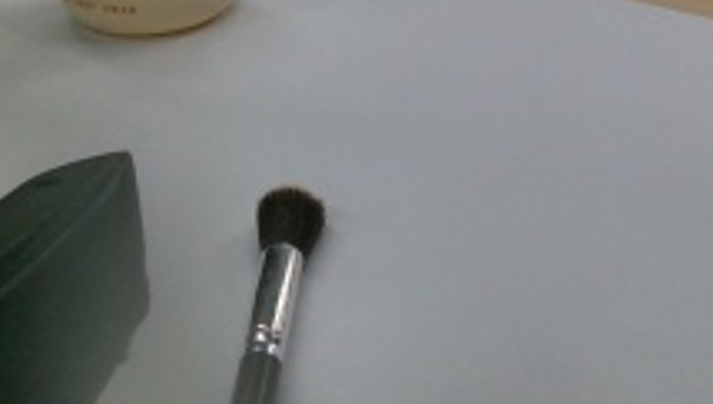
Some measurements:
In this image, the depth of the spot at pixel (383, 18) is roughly 43.2 cm.
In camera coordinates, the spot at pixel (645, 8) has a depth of 43.4 cm.
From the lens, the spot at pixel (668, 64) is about 37.1 cm away.
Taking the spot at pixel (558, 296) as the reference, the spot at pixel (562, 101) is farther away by 10.4 cm.
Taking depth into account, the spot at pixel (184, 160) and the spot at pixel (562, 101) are 17.8 cm apart.
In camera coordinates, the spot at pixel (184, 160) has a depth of 31.5 cm.
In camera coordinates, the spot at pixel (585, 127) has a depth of 32.3 cm.
